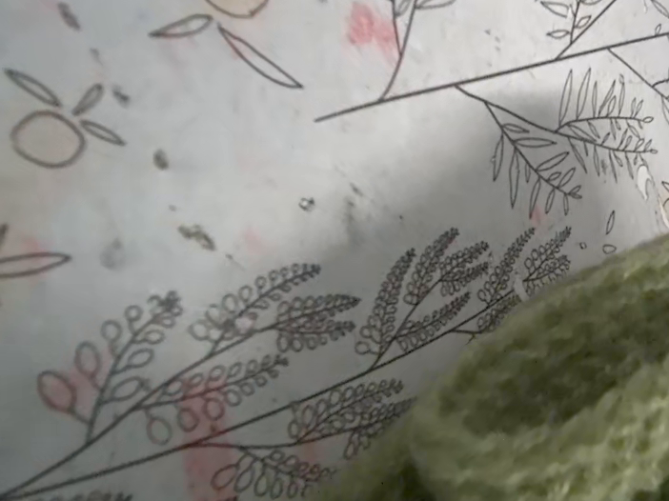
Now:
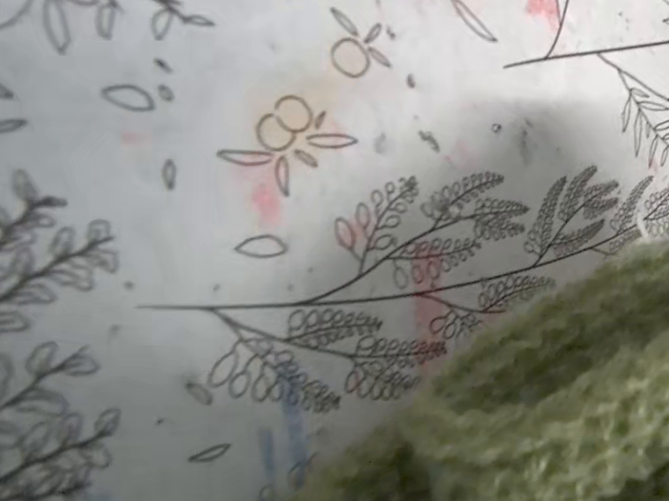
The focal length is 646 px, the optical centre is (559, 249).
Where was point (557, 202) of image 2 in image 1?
[401, 283]
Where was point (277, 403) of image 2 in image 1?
out of view
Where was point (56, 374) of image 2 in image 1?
out of view
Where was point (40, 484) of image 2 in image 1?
out of view
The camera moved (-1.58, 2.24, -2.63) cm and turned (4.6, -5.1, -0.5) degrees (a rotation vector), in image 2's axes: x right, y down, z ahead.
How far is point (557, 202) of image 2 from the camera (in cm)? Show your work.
Same point in image 1: (401, 283)
Lens distortion: small
With the camera's turn undone = (401, 283) rotated by (-4.6, 5.1, 0.5) degrees = (459, 333)
Parallax in y = 333 - 202 = 131 px
Pixels from centre = 333 - 249 = 84 px
Depth = (focal length × move down - pixels from centre × move ahead) / parallax = (646 × 2.24 - 84 × (-2.63)) / 131 = (1447.04 - (-220.92)) / 131 = 1667.96 / 131 = 12.7 cm
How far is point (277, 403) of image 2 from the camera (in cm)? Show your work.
Same point in image 1: out of view, so can't triangulate
Depth by eye ≈ 9.5 cm
